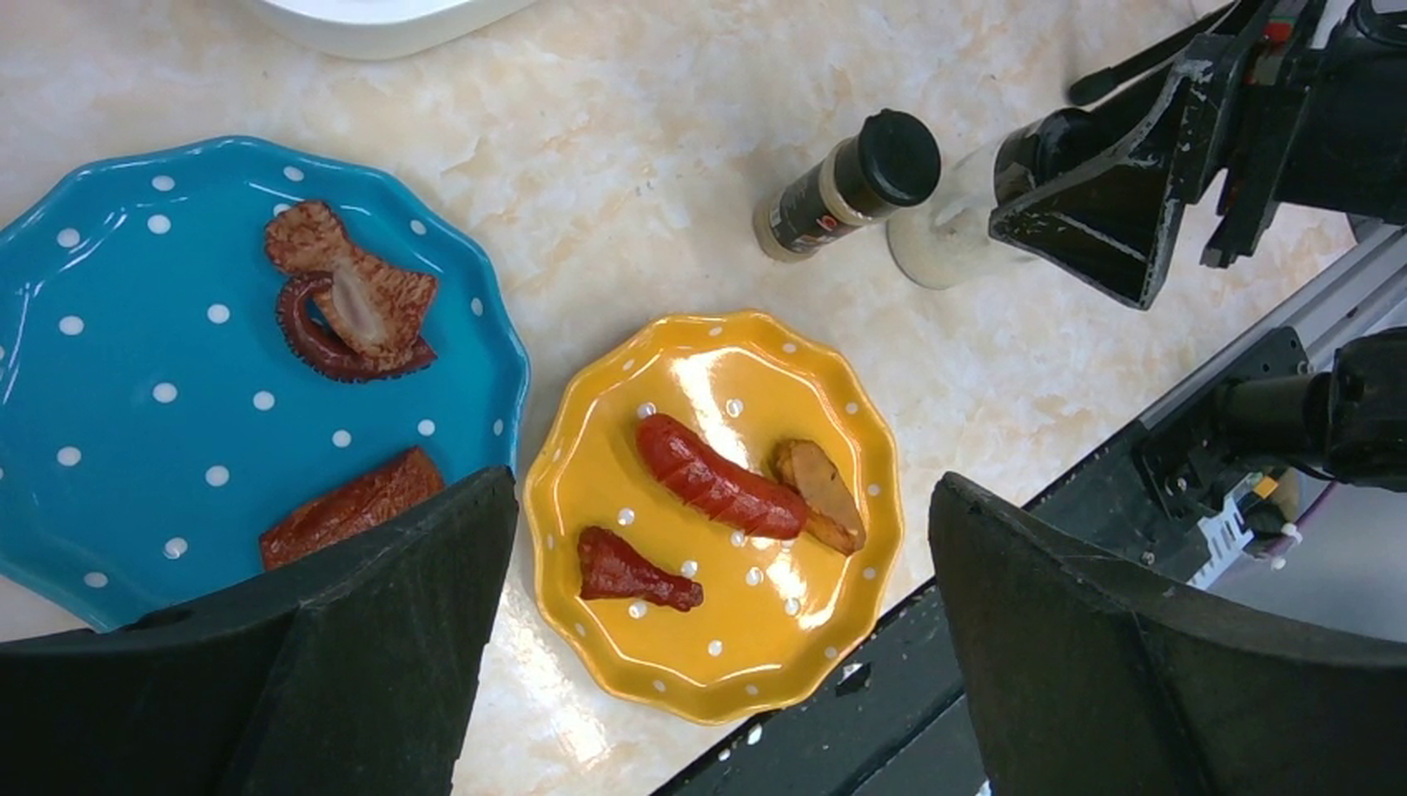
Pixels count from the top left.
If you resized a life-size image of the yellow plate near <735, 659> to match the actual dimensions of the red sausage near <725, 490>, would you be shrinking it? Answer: yes
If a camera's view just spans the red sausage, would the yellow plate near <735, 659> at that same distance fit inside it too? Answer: no
